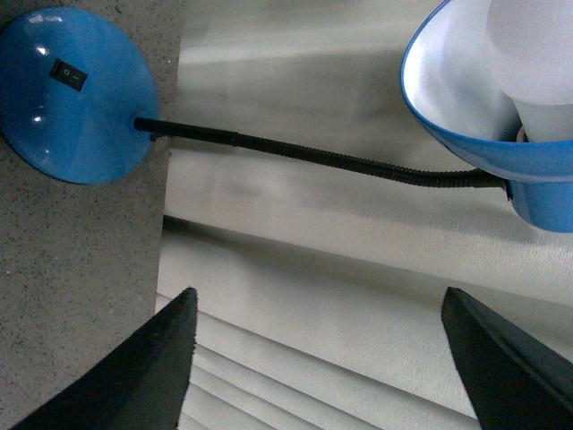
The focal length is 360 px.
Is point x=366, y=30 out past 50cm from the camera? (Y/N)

N

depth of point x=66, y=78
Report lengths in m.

0.254m

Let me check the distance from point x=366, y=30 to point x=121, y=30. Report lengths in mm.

214mm

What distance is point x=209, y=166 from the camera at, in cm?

37.8cm

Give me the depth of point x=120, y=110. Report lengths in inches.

12.0in

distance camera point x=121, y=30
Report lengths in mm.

309mm

